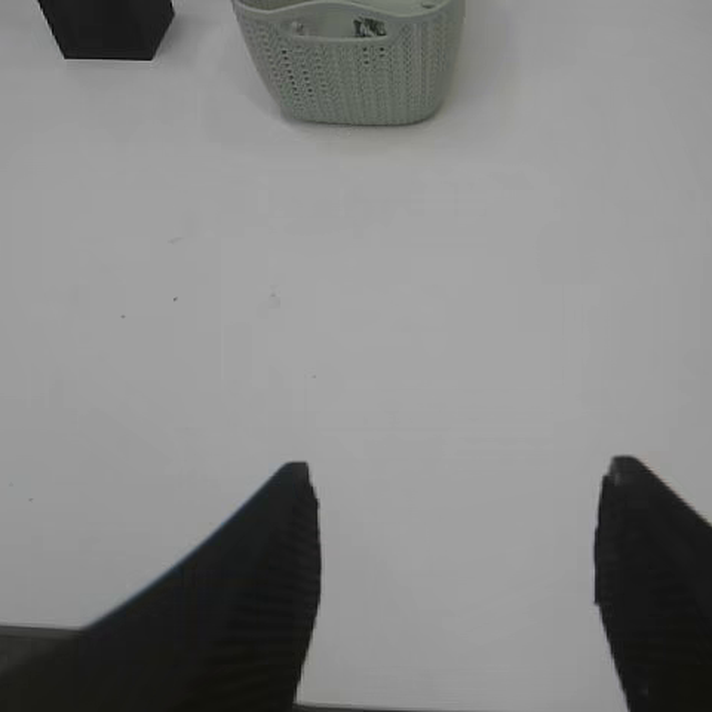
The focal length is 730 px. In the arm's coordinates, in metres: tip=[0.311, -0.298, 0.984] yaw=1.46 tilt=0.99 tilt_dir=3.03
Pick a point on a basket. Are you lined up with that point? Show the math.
Basket: pixel (364, 63)
Spot straight below the gripper: (441, 673)
Error right in the image ~ -0.050 m
Error up in the image ~ 0.360 m
Image right, in the arm's axes = (cos(yaw), sin(yaw)) = (cos(1.46), sin(1.46)) = (0.111, 0.994)
Image up, in the arm's axes = (-sin(yaw), cos(yaw)) = (-0.994, 0.111)
Move = error right * image right + error up * image up = -0.050 * (0.111, 0.994) + 0.360 * (-0.994, 0.111) = (-0.363, -0.010) m
Goal = tip + move = (0.311, -0.298) + (-0.363, -0.010) = (-0.052, -0.308) m
Length of the move = sqrt((-0.363)**2 + (-0.010)**2) = 0.363 m
Lined up (within 0.02 m)? 0.363 >= 0.02, so no
